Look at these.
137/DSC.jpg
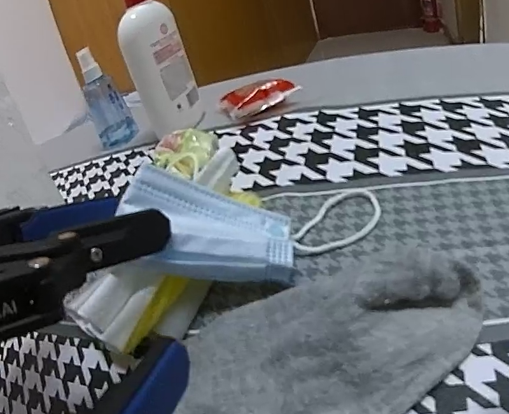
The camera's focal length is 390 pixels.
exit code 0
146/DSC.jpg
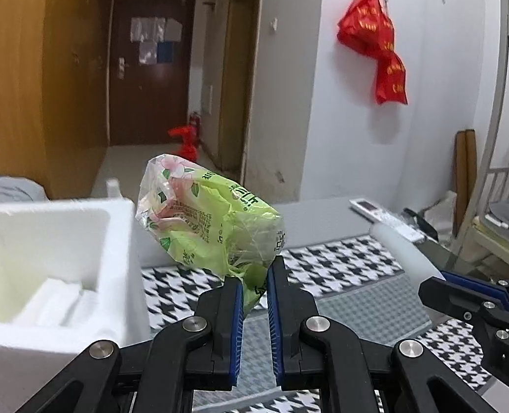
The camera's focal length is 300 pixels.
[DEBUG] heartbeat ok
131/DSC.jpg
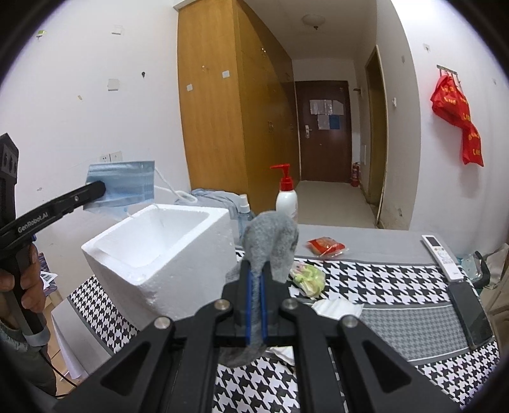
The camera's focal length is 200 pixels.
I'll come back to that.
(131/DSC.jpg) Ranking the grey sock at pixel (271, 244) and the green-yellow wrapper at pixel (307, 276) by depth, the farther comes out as the green-yellow wrapper.
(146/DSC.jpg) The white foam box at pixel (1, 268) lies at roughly 219mm from the camera.
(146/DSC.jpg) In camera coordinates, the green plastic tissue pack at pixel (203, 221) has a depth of 118mm.
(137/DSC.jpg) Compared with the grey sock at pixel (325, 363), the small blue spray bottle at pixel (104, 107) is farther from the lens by 311mm.
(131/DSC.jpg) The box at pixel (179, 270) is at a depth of 186mm.
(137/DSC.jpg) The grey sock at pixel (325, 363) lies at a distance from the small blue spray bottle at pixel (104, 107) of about 416mm.
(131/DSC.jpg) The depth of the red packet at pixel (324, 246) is 412mm.
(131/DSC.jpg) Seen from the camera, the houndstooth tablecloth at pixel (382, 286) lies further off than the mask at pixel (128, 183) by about 117mm.
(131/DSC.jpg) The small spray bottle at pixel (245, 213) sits 460mm from the camera.
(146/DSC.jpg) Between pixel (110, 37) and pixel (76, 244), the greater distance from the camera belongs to pixel (110, 37).
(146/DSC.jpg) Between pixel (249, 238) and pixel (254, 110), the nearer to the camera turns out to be pixel (249, 238).
